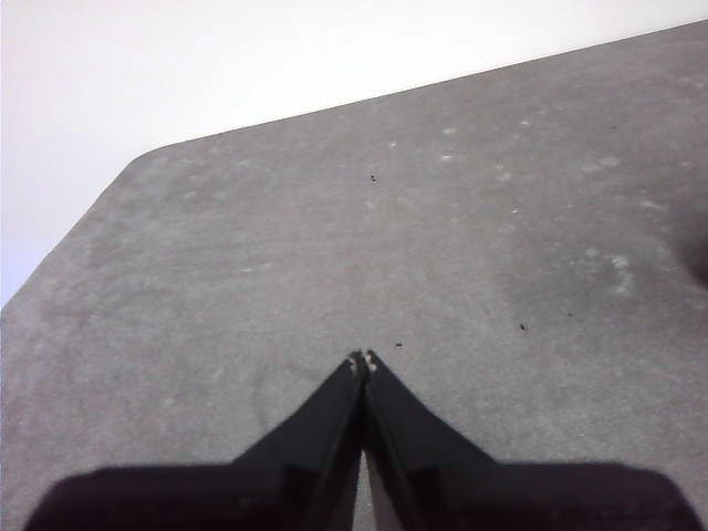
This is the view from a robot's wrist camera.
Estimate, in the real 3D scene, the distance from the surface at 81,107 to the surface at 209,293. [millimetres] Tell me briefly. 481 mm or so.
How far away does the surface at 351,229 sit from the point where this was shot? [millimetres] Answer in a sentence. I'd estimate 431 mm.
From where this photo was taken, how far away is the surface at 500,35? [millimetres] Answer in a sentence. The camera is 712 mm from the surface at 500,35.
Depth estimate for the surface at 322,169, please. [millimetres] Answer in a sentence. It's roughly 558 mm from the lens.
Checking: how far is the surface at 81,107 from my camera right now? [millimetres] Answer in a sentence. It's roughly 707 mm from the lens.
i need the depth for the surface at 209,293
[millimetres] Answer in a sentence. Its depth is about 395 mm.
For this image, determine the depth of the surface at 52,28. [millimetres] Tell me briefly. Estimated at 648 mm.
